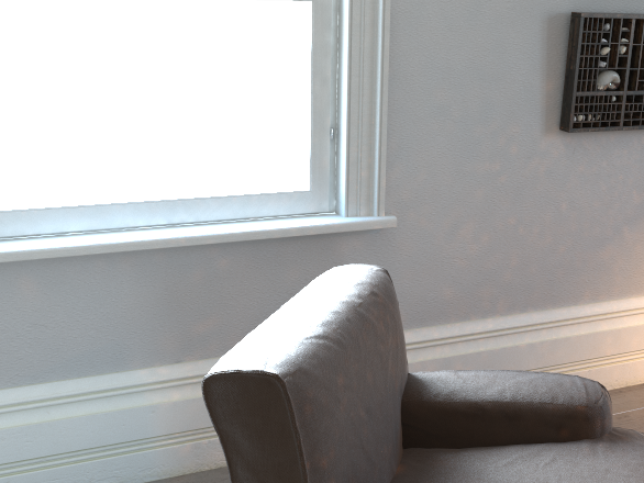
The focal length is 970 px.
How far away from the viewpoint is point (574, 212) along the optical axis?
3521 mm

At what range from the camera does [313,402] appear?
188cm

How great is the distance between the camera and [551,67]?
333 cm

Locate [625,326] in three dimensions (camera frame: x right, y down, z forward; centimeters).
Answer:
(118, 33, 371)

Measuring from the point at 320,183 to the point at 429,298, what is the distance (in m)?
0.58

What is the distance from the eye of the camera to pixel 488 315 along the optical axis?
3476 mm

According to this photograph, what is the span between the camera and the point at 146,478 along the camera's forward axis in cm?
305

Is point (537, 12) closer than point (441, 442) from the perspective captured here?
No

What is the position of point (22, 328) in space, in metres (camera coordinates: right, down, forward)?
(-0.84, 0.25, 2.84)

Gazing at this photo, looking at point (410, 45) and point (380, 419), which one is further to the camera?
point (410, 45)

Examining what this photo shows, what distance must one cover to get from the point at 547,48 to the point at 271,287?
1255 millimetres

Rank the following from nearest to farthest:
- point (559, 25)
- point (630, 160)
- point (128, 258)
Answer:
1. point (128, 258)
2. point (559, 25)
3. point (630, 160)

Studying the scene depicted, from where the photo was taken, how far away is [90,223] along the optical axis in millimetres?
2883

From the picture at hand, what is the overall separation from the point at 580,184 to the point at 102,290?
173cm

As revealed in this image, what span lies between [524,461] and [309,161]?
4.12 feet

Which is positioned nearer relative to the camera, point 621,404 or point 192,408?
point 192,408

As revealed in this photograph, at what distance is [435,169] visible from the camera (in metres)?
3.25

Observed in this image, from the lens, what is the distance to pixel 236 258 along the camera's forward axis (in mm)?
3043

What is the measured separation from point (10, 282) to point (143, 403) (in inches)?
21.1

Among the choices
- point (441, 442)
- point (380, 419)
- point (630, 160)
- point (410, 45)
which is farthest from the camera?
point (630, 160)

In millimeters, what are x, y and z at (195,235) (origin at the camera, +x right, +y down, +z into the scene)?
(-370, -18, 2907)

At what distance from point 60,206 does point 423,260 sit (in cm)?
119

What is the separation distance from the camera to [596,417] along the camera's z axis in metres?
2.31
